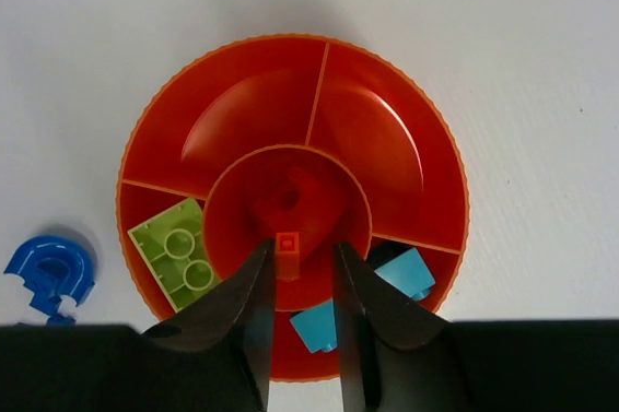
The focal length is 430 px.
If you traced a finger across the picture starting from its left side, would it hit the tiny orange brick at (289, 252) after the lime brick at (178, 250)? yes
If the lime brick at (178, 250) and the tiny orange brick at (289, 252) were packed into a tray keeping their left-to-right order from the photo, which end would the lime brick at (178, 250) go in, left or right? left
